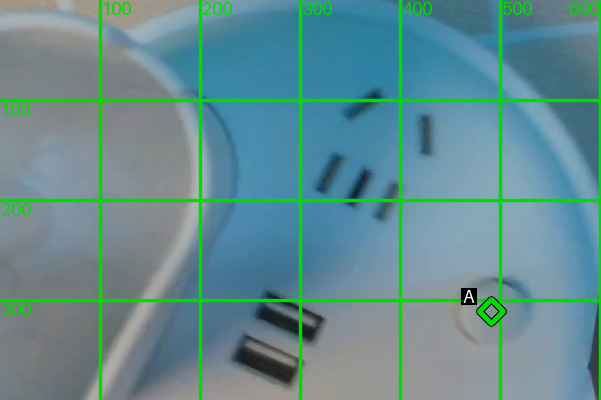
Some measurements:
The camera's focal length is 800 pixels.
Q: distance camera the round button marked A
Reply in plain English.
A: Roughly 15.2 centimeters from the viewpoint.
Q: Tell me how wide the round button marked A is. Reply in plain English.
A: Looks like 1.5 centimeters.
